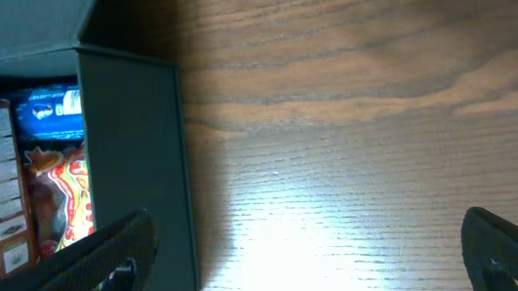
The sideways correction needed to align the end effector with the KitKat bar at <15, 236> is 0.205m to the left.
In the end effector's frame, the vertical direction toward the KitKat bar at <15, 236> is down.
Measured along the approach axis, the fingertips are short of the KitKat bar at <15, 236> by 0.095m.
